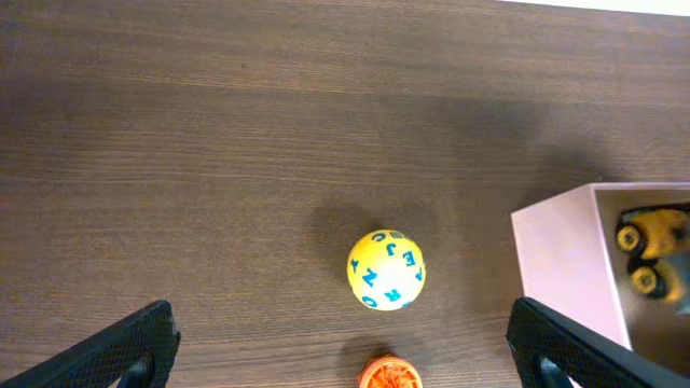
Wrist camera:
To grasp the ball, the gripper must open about 61 mm.
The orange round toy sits 288 mm from the camera.
